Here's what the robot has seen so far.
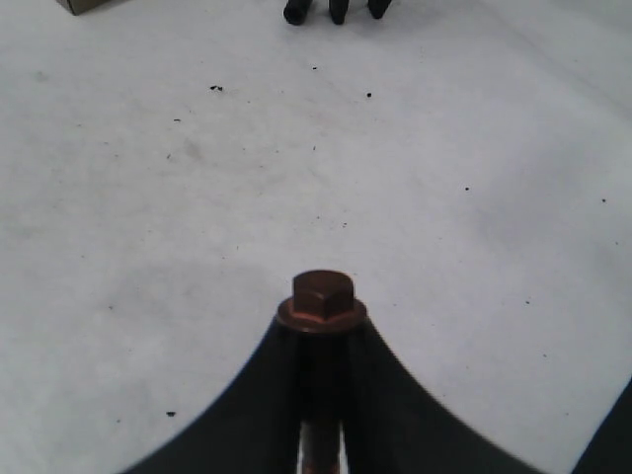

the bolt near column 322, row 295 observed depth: 10 cm.
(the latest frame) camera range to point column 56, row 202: 28 cm.
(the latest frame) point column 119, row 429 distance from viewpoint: 22 cm.
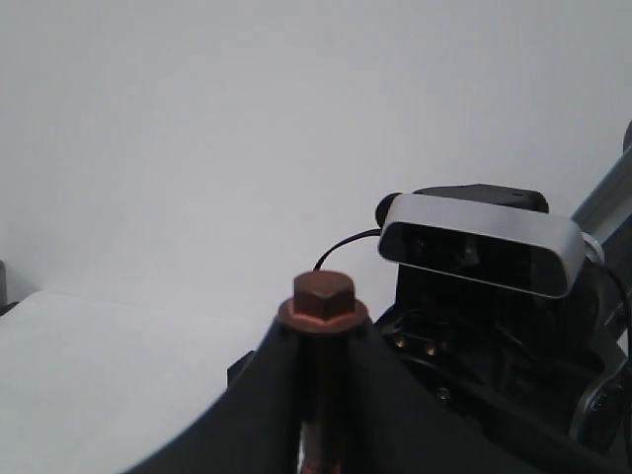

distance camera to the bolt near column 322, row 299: 10 cm.
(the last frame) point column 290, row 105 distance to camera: 65 cm.
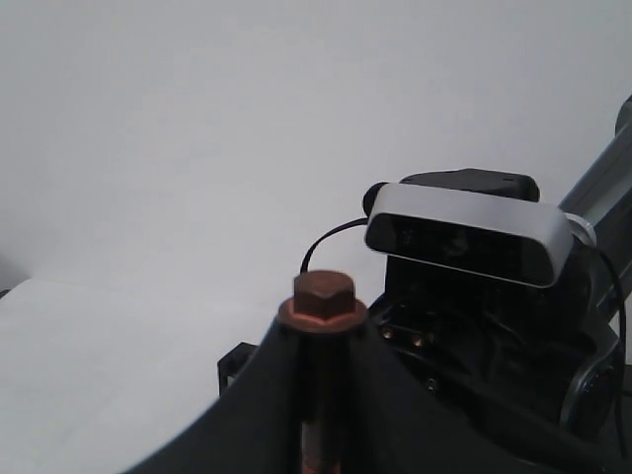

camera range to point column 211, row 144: 68 cm.
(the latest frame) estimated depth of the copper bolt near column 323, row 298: 10 cm.
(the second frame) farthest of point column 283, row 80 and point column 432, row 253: Point column 283, row 80.
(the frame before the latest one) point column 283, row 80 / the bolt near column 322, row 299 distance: 58 cm.
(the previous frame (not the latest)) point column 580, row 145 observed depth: 57 cm.
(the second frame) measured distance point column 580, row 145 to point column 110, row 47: 63 cm.
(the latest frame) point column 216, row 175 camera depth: 69 cm.
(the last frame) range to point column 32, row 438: 44 cm.
